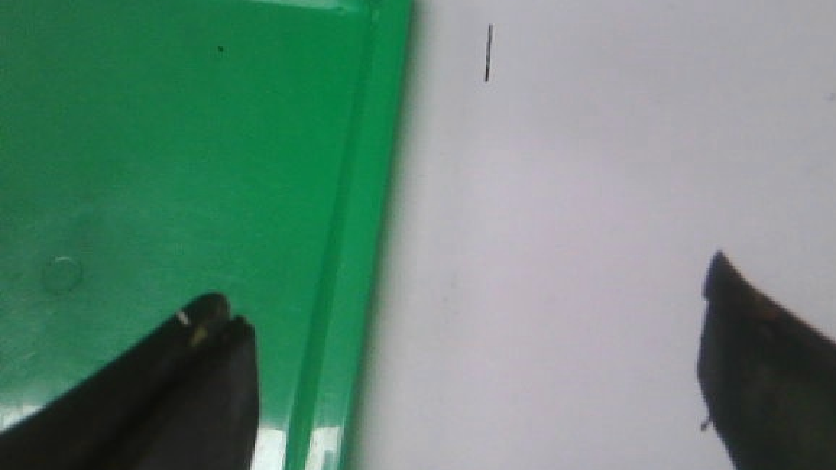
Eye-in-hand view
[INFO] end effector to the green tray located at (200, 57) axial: 10 inches
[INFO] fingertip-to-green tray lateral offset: left by 5 inches
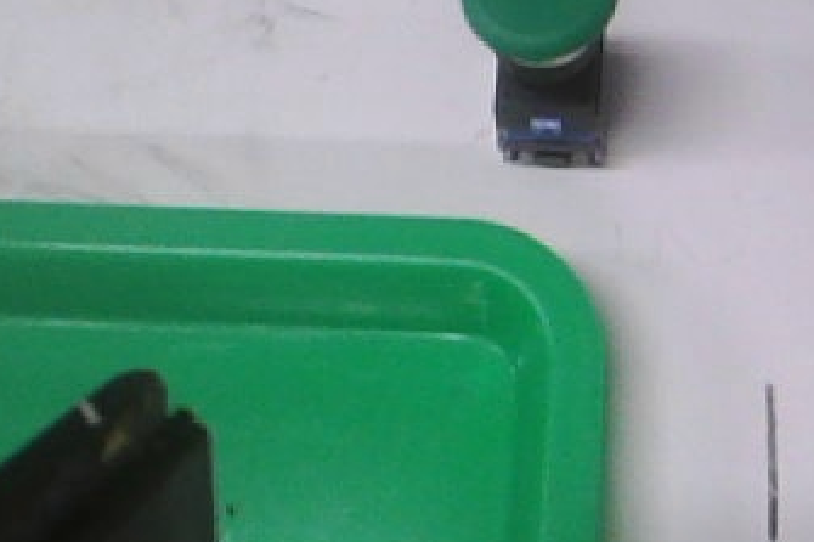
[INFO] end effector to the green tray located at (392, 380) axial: 7 inches
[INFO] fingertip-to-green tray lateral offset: left by 2 inches
